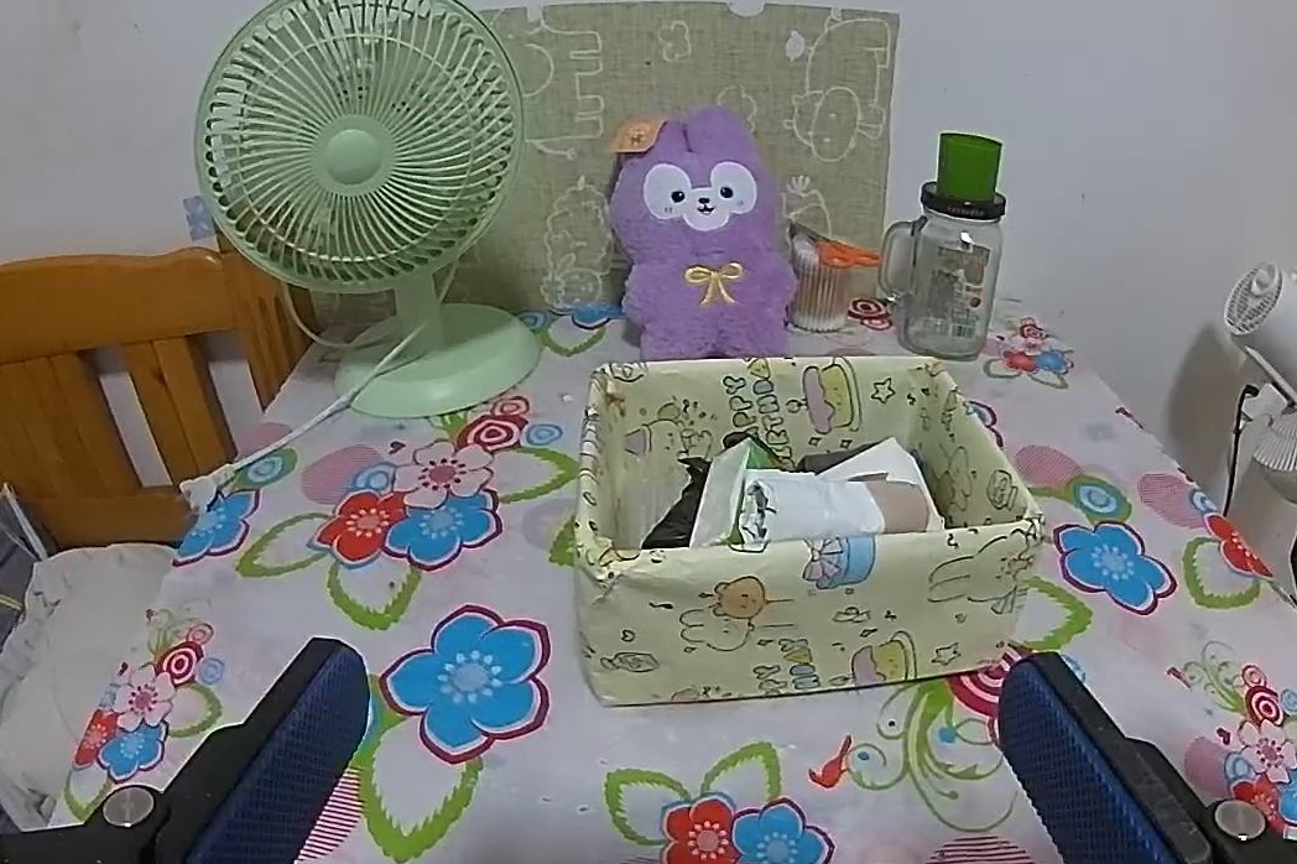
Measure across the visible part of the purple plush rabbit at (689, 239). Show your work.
True size ≈ 12.5 cm
Endpoints: (627, 250), (779, 225)
Size in pixels = √((779 - 627)² + (250 - 225)²) = 154 px
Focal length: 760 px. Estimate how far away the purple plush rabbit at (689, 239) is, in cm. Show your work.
Depth = focal length × true size / size in pixels = 760 × 12.5 / 154 = 61.7 cm
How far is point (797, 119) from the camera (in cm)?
64.1
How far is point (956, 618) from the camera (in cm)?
31.3
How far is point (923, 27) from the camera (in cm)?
60.0
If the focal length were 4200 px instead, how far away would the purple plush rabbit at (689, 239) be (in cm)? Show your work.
Depth = focal length × true size / size in pixels = 4200 × 12.5 / 154 = 340.9 cm
